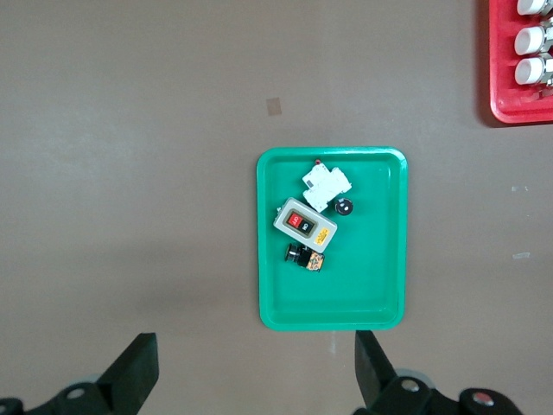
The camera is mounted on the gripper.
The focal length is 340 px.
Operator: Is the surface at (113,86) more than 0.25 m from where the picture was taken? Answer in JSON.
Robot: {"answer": true}
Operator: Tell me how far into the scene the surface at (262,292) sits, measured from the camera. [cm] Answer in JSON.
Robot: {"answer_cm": 60.3}
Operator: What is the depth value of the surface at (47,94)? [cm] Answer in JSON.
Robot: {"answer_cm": 58.9}
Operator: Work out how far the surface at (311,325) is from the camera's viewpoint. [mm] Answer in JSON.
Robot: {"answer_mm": 609}
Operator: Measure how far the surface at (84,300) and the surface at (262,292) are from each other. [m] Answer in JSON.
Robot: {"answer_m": 0.340}
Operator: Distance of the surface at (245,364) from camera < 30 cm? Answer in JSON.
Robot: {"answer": false}
